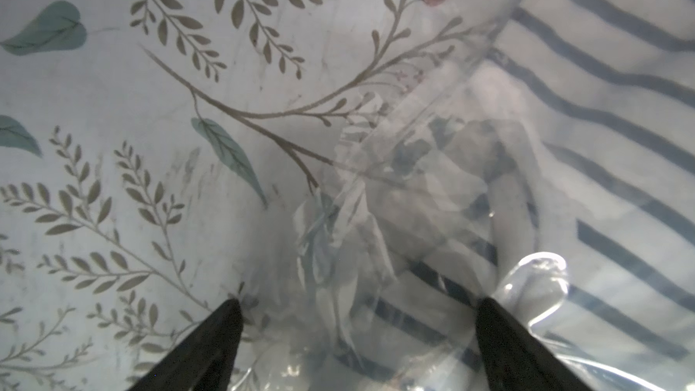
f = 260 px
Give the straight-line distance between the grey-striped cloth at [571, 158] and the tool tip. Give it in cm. 9.3
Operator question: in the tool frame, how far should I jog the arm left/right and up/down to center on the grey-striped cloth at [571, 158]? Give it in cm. right 7.7, up 4.8
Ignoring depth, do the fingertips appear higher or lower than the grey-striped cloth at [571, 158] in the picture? lower
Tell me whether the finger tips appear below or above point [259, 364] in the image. above
